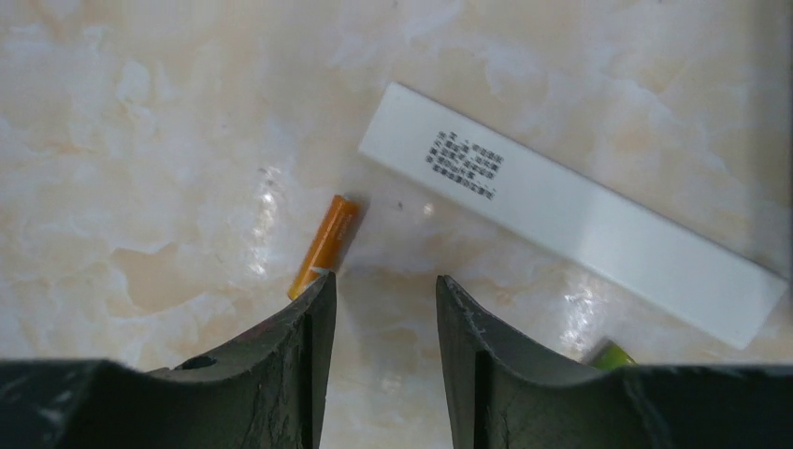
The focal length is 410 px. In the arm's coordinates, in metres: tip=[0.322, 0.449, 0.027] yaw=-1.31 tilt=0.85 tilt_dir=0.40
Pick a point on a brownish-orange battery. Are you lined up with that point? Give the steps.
Brownish-orange battery: at (334, 231)
Spot straight below the gripper: (388, 280)
Offset right in the image ≈ -0.019 m
Offset up in the image ≈ 0.018 m
Image right, in the arm's axes = (cos(yaw), sin(yaw)) = (cos(-1.31), sin(-1.31)) = (0.258, -0.966)
Image up, in the arm's axes = (-sin(yaw), cos(yaw)) = (0.966, 0.258)
Move = offset right × image right + offset up × image up = -0.019 × (0.258, -0.966) + 0.018 × (0.966, 0.258) = (0.012, 0.023) m
Target = tip + move = (0.322, 0.449) + (0.012, 0.023) = (0.334, 0.472) m
Length of the move = √(0.012² + 0.023²) = 0.026 m
Lined up (within 0.02 m)? 0.026 ≥ 0.02, so no
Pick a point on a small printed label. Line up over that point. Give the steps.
Small printed label: at (461, 159)
Spot straight below the gripper: (388, 280)
Offset right in the image ≈ 0.027 m
Offset up in the image ≈ 0.044 m
Image right, in the arm's axes = (cos(yaw), sin(yaw)) = (cos(-1.31), sin(-1.31)) = (0.258, -0.966)
Image up, in the arm's axes = (-sin(yaw), cos(yaw)) = (0.966, 0.258)
Move = offset right × image right + offset up × image up = 0.027 × (0.258, -0.966) + 0.044 × (0.966, 0.258) = (0.049, -0.015) m
Target = tip + move = (0.322, 0.449) + (0.049, -0.015) = (0.371, 0.434) m
Length of the move = √(0.049² + (-0.015)²) = 0.051 m
Lined up before moving (within 0.02 m)? 0.051 ≥ 0.02, so no
